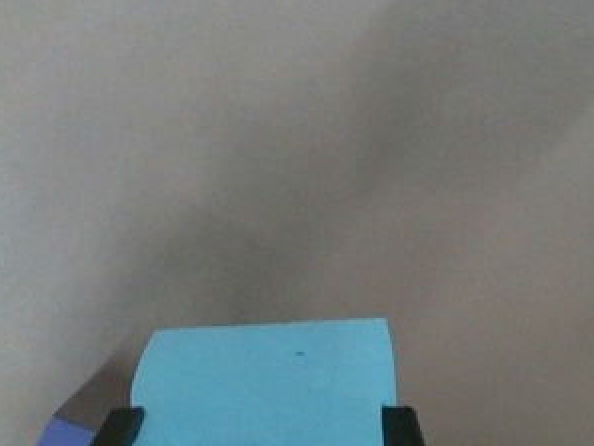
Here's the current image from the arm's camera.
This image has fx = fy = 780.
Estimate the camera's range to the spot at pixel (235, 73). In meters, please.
The depth is 0.286 m.
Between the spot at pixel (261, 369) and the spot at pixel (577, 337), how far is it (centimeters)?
~20.5 cm
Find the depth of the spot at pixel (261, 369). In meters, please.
The depth is 0.171 m.
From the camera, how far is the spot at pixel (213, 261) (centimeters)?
Approximately 31.4 cm.
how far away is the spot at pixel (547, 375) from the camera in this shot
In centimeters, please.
I'd estimate 33.9 cm.
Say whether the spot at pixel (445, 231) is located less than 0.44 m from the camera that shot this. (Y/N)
Y
